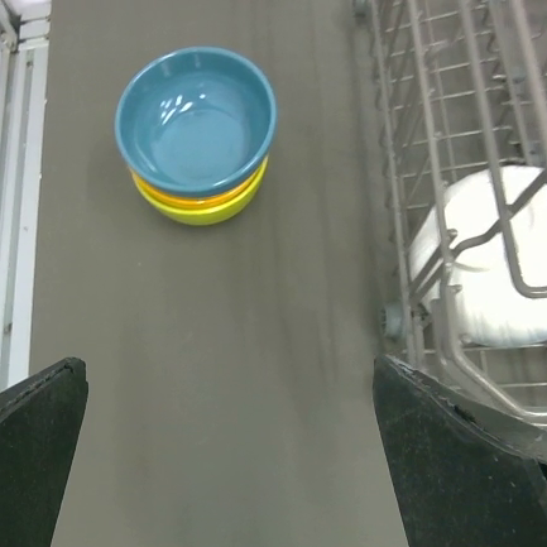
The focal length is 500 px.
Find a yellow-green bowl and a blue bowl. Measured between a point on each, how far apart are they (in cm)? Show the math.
Yellow-green bowl: pixel (212, 215), depth ~ 38.5 cm
Blue bowl: pixel (196, 114), depth ~ 38.9 cm
Gap in the image plane ~ 8.2 cm
Depth gap = 38.9 - 38.5 = 0.4 cm
Distance = sqrt(gap in the image plane**2 + depth gap**2) = sqrt(8.2**2 + 0.4**2) = 8.2 cm
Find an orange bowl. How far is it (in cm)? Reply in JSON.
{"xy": [173, 201], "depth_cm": 36.1}
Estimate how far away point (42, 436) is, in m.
0.115
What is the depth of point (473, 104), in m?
0.448
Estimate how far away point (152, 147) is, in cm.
37.8
